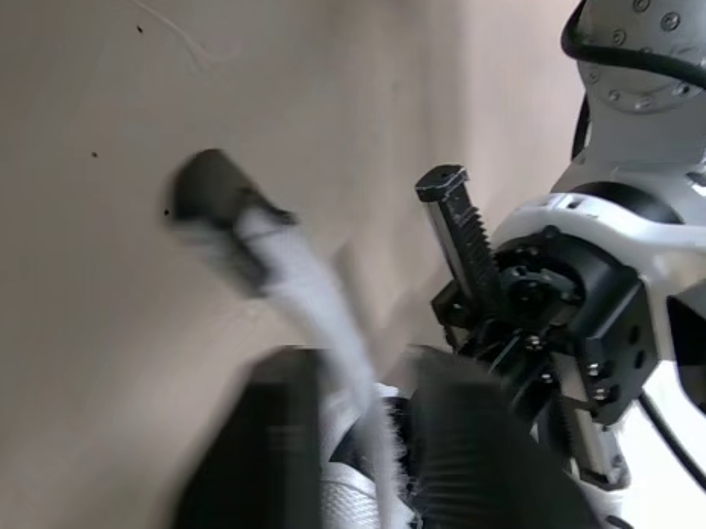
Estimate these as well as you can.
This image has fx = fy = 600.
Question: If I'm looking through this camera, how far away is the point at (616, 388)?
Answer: 18.0 cm

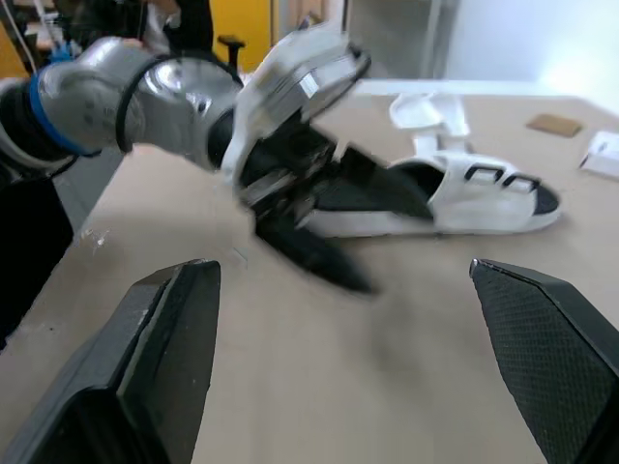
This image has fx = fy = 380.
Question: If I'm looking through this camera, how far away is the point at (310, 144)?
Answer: 21.9 cm

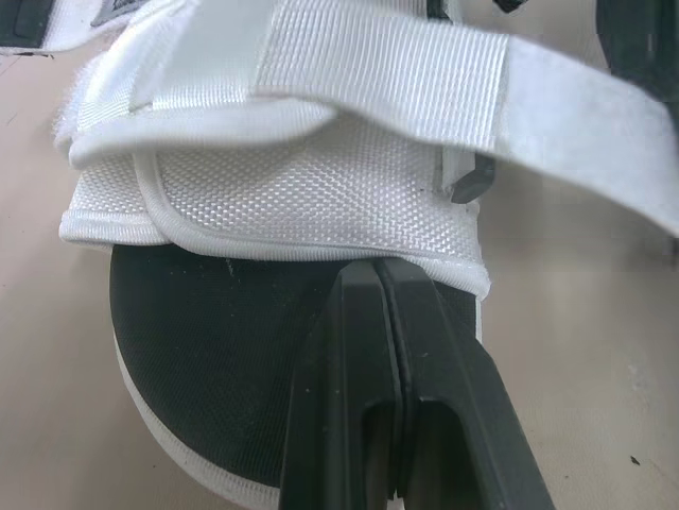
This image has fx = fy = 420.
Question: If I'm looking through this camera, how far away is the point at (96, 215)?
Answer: 10.5 cm

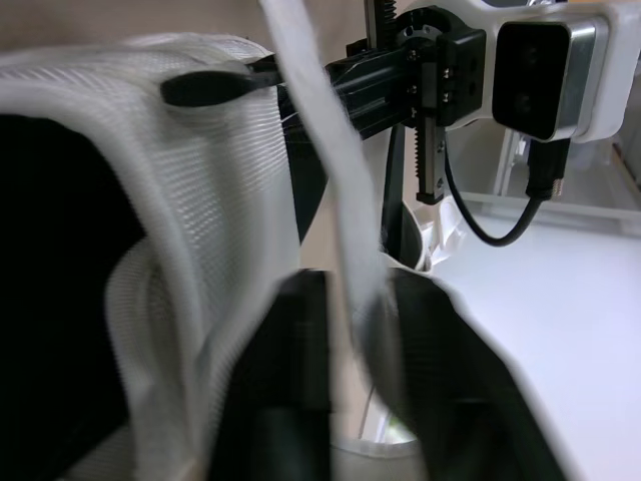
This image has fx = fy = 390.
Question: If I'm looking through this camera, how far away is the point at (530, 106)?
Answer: 14.9 cm

